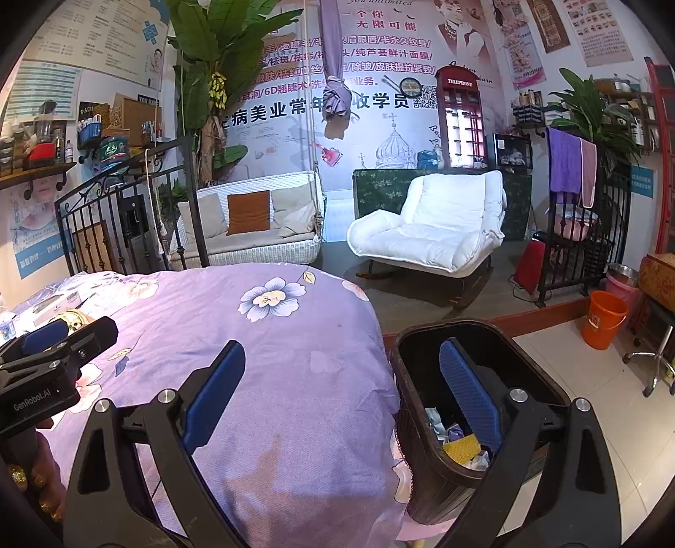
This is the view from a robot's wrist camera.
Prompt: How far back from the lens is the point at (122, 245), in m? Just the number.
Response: 1.061

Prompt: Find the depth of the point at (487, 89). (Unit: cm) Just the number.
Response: 213.1

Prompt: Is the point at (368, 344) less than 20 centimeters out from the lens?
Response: No

